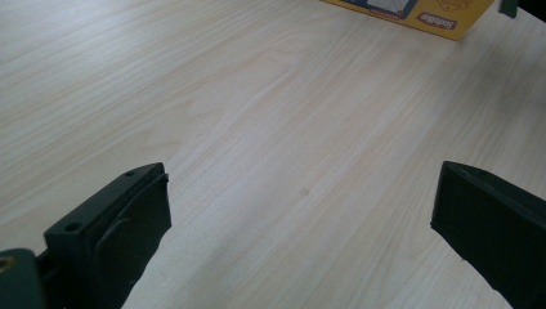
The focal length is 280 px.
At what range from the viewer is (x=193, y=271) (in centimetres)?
16.0

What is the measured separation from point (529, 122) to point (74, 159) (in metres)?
0.379

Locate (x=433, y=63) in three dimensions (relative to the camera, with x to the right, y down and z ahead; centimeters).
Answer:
(15.9, -9.1, 27.6)

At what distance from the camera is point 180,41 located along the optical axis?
9.23 inches

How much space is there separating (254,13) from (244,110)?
0.112 m

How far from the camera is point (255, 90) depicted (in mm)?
225

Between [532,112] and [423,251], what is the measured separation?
0.200m

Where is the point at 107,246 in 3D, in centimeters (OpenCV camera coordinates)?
(-3.7, 2.1, 6.2)

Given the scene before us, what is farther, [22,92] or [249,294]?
[22,92]

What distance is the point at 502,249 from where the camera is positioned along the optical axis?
2.60 inches

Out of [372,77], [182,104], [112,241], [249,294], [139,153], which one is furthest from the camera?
[372,77]

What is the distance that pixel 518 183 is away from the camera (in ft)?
0.747

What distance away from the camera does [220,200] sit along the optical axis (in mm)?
181

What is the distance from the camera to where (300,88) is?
0.766ft

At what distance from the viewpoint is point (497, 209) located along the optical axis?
0.067 metres

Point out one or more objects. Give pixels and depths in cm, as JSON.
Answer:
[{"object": "plastic wrap box", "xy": [412, 14], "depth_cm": 28.4}]

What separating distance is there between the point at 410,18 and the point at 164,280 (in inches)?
12.67

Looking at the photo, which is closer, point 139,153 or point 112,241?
point 112,241
